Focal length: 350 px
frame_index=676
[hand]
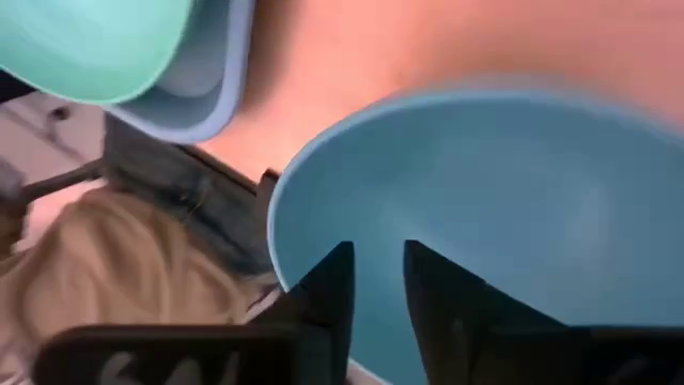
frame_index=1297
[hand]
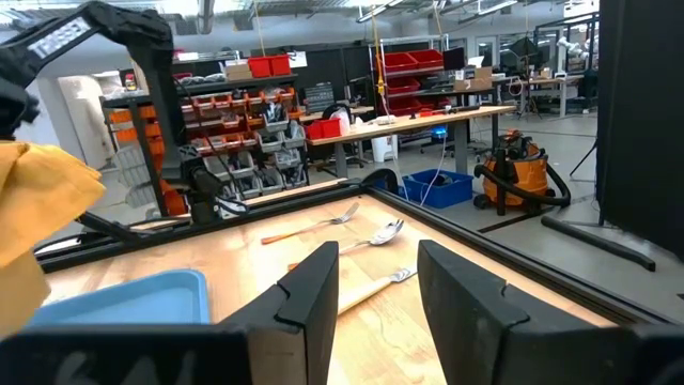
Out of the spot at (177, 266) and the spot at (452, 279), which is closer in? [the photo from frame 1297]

the spot at (452, 279)

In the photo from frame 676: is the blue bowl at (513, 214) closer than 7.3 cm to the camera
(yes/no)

no

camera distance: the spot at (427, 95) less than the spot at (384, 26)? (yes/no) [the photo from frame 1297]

yes

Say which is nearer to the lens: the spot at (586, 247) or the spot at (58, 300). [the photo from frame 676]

The spot at (586, 247), it seems.

